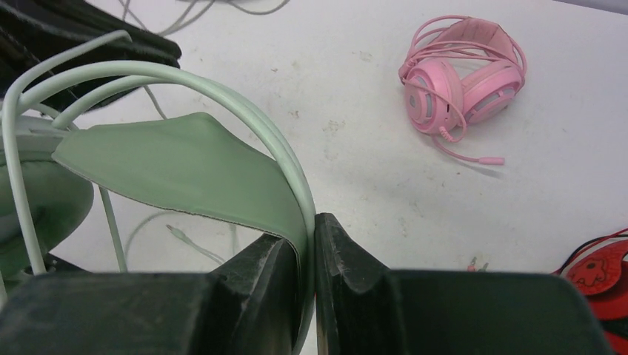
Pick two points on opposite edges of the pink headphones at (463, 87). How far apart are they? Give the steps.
True span: about 15.6 cm
Edges: (399, 71), (511, 99)
Span in pixels = sqrt((511 - 399)^2 + (99 - 71)^2) = 115 px
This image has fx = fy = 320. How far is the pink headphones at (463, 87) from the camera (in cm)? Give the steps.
Distance = focal length * true span / span in pixels = 320 * 15.6 / 115 = 43.4 cm
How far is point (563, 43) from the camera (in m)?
0.53
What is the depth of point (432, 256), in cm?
45.1
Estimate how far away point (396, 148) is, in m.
0.50
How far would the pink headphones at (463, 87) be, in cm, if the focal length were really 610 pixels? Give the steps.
Distance = focal length * true span / span in pixels = 610 * 15.6 / 115 = 82.7 cm
